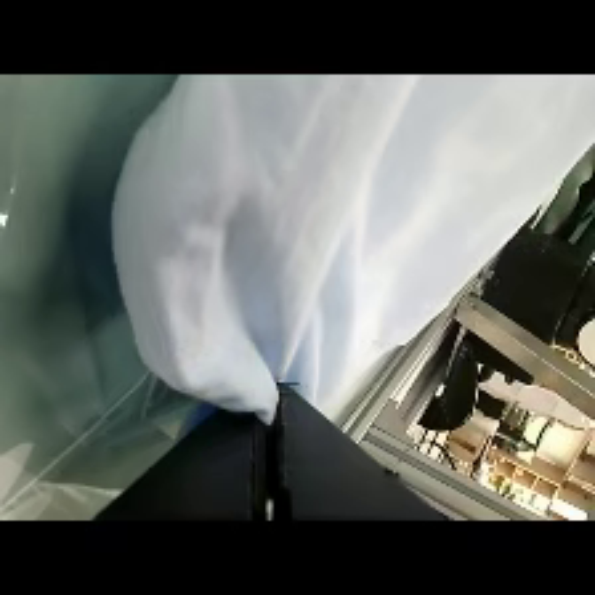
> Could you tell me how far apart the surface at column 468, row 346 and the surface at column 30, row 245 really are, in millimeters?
My estimate is 550 millimeters.
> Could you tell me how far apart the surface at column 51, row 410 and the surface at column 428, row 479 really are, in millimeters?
My estimate is 288 millimeters.
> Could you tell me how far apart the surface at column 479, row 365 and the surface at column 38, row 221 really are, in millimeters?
My estimate is 582 millimeters.
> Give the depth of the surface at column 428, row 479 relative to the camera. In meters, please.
It's 0.385 meters away.
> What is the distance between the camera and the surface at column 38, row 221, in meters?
0.122 meters from the camera.
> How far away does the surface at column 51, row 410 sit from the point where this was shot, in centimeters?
Its depth is about 14.8 centimeters.
